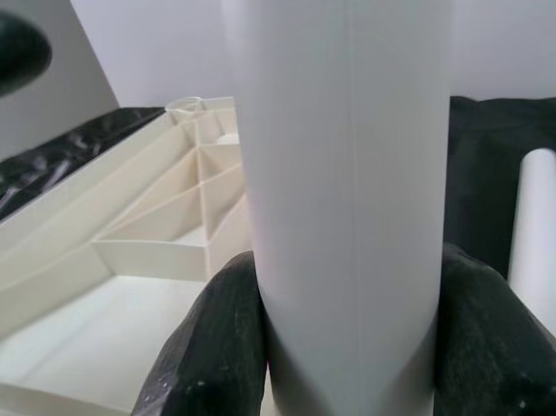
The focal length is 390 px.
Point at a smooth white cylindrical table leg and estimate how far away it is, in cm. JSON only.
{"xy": [342, 80], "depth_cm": 5.6}
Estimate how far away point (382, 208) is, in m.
0.06
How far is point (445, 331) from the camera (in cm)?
7.1
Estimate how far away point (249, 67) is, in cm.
6.0
